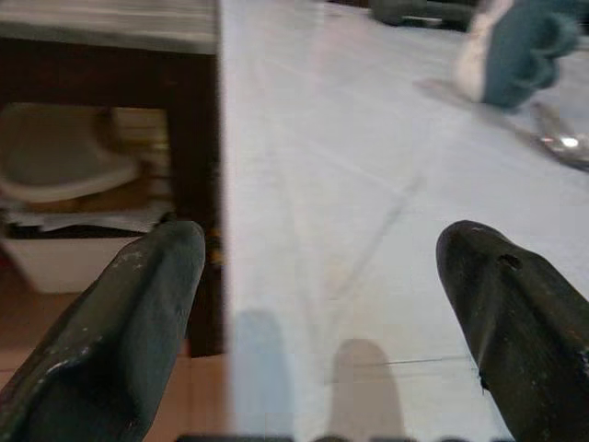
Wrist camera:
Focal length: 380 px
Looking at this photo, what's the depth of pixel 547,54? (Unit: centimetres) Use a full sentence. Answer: The camera is separated from pixel 547,54 by 29.4cm.
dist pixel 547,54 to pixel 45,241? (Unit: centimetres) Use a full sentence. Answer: The real-world distance between pixel 547,54 and pixel 45,241 is approximately 96.1cm.
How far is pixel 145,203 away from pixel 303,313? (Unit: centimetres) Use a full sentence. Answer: The straight-line distance between pixel 145,203 and pixel 303,313 is 82.2cm.
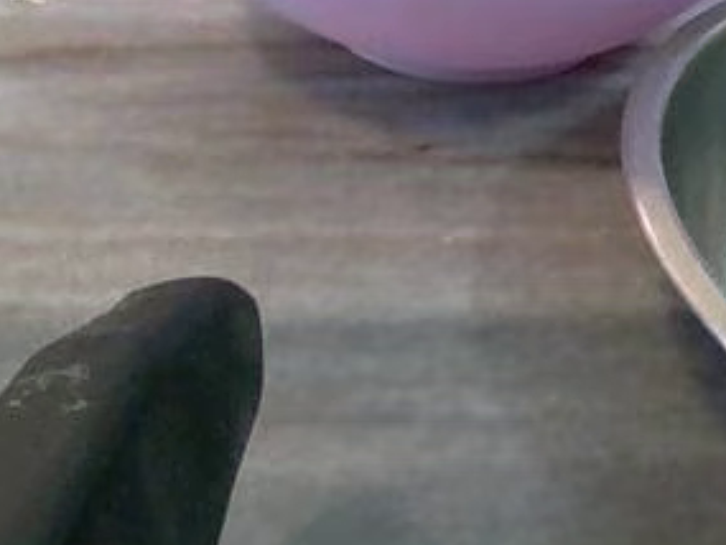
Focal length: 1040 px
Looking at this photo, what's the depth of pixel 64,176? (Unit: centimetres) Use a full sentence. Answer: The camera is separated from pixel 64,176 by 18.9cm.
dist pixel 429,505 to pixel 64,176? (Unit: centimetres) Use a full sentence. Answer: The real-world distance between pixel 429,505 and pixel 64,176 is approximately 9.4cm.
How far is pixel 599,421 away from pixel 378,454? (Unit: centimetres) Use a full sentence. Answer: The straight-line distance between pixel 599,421 and pixel 378,454 is 3.1cm.
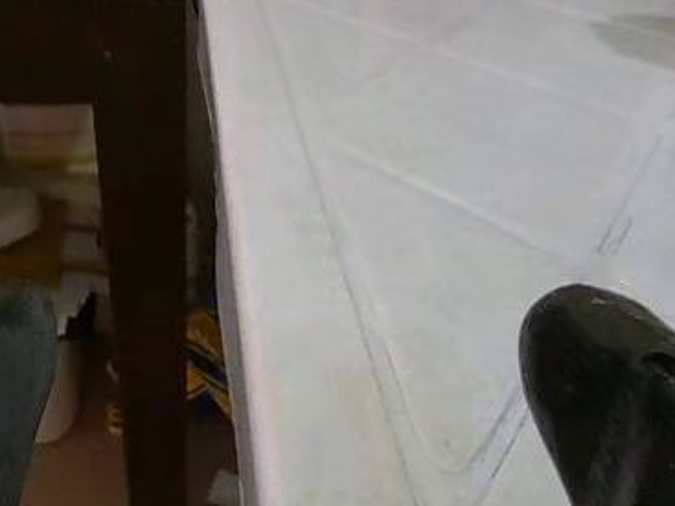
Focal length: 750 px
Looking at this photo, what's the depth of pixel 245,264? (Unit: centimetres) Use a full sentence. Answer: The camera is separated from pixel 245,264 by 21.0cm.
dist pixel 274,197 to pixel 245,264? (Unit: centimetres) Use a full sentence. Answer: The real-world distance between pixel 274,197 and pixel 245,264 is approximately 3.4cm.
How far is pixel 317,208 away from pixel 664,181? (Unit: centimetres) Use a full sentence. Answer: The straight-line distance between pixel 317,208 and pixel 664,181 is 12.5cm.
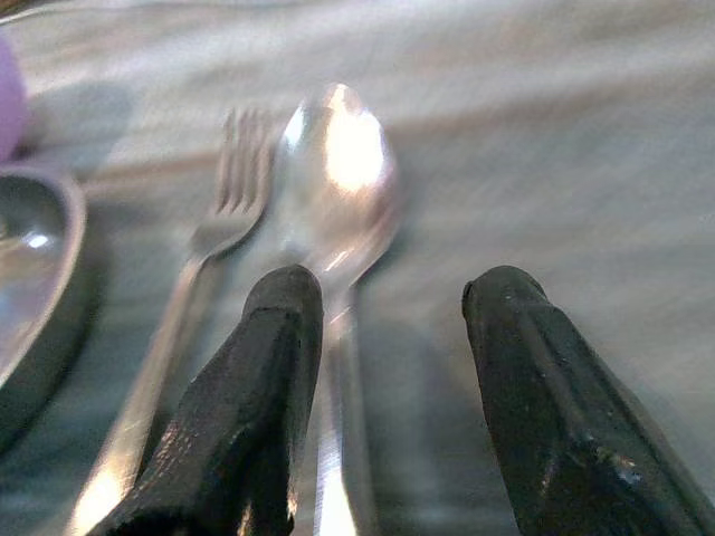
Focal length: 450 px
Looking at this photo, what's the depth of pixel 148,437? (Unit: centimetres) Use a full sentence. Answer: The camera is separated from pixel 148,437 by 11.1cm.
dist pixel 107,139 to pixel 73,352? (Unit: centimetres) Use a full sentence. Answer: The real-world distance between pixel 107,139 and pixel 73,352 is approximately 12.5cm.
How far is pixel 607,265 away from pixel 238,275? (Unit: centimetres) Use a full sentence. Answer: The straight-line distance between pixel 607,265 and pixel 238,275 is 10.3cm.
